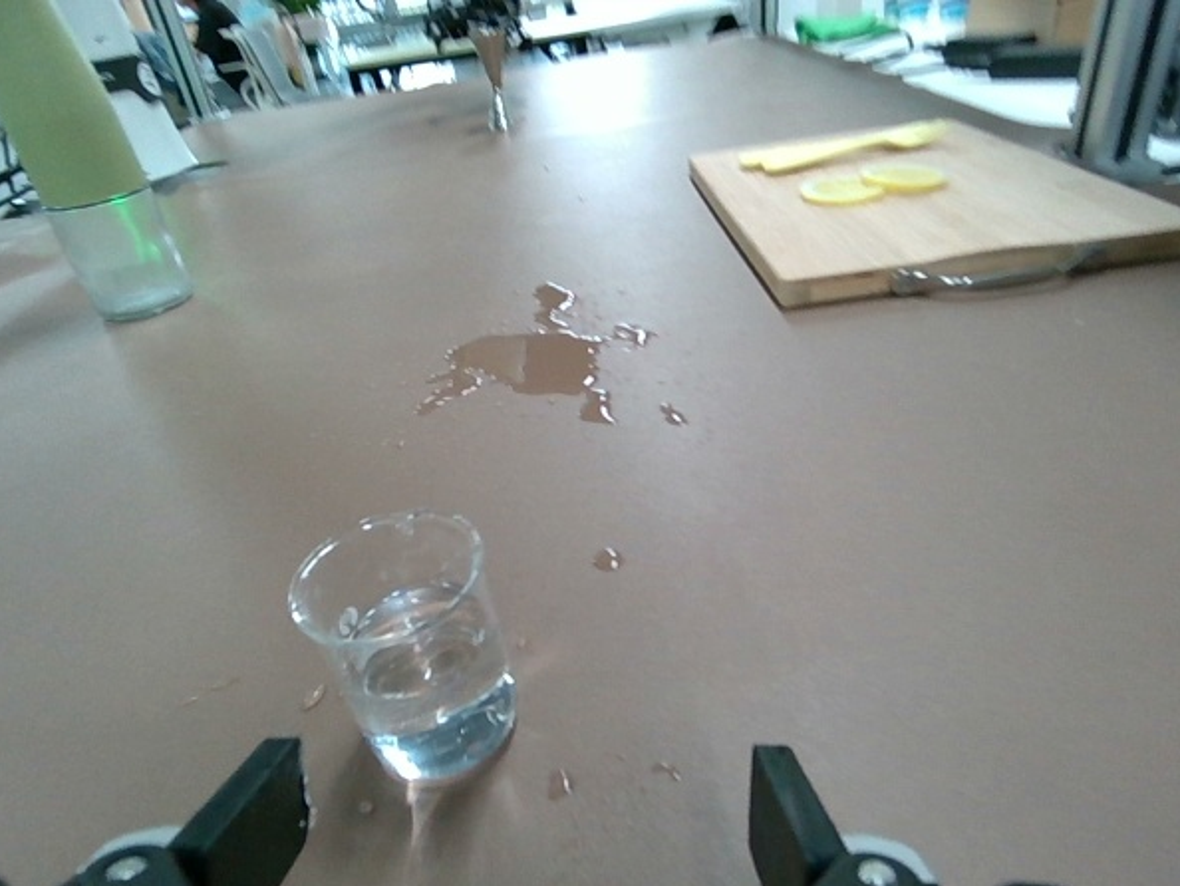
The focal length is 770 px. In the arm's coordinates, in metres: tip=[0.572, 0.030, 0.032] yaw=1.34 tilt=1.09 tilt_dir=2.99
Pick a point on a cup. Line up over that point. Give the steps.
Cup: pixel (392, 596)
Spot straight below the gripper: (563, 855)
Error right in the picture ~ -0.054 m
Error up in the picture ~ 0.080 m
Picture right, in the arm's axes = (cos(yaw), sin(yaw)) = (cos(1.34), sin(1.34)) = (0.229, 0.973)
Picture up, in the arm's axes = (-sin(yaw), cos(yaw)) = (-0.973, 0.229)
Move = error right * picture right + error up * picture up = -0.054 * (0.229, 0.973) + 0.080 * (-0.973, 0.229) = (-0.090, -0.034) m
New position = tip + move = (0.572, 0.030) + (-0.090, -0.034) = (0.482, -0.004) m
Distance to move = sqrt((-0.090)**2 + (-0.034)**2) = 0.096 m
Lined up already (within 0.02 m)? 0.096 >= 0.02, so no
